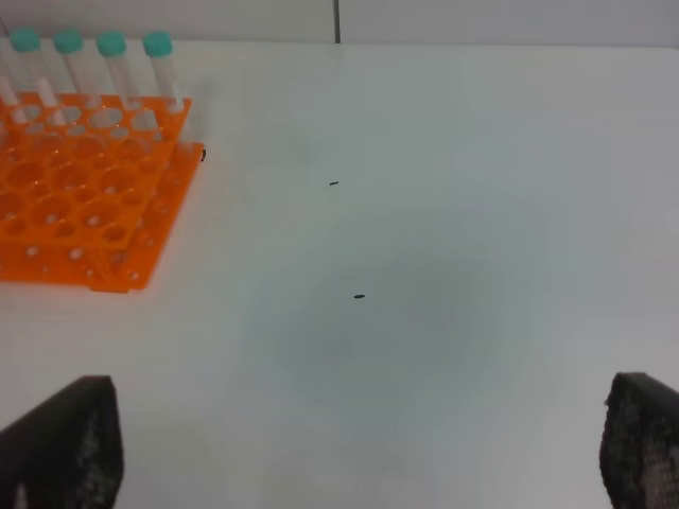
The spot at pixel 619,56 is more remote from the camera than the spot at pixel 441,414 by 25.1 cm.
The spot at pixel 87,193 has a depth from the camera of 48.9 cm.
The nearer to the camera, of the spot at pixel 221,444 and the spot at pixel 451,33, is the spot at pixel 221,444.
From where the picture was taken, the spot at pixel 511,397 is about 41.4 cm away.
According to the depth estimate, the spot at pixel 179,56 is 69.8 cm from the camera.
